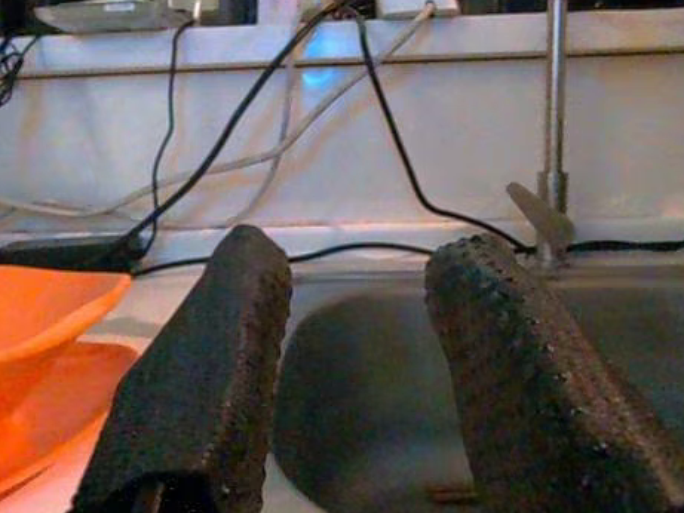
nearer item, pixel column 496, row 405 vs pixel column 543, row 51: pixel column 496, row 405
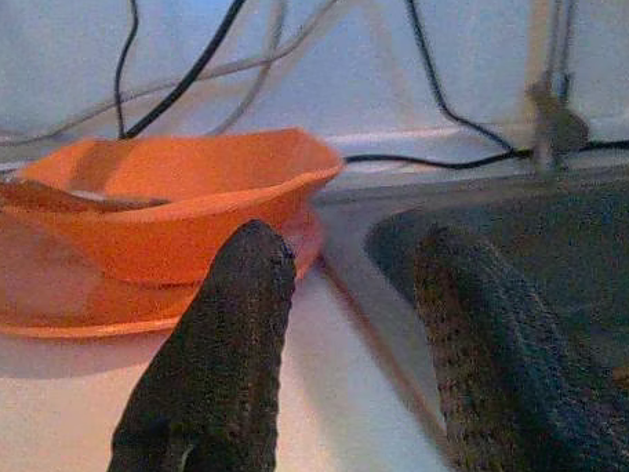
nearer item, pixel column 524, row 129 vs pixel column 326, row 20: pixel column 326, row 20
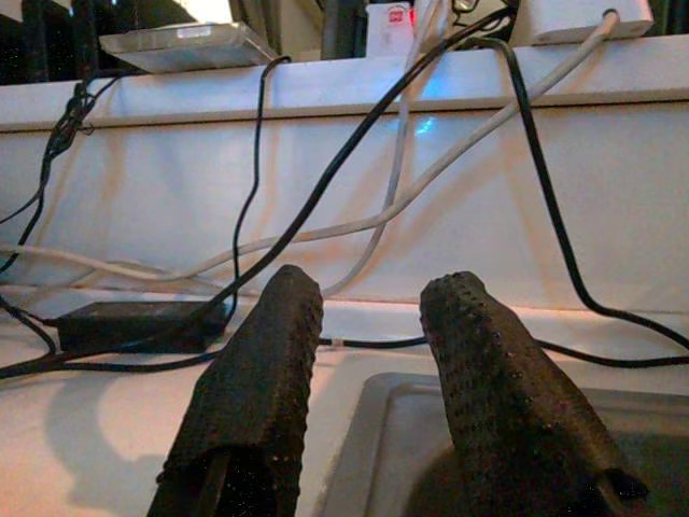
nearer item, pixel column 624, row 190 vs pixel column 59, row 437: pixel column 59, row 437
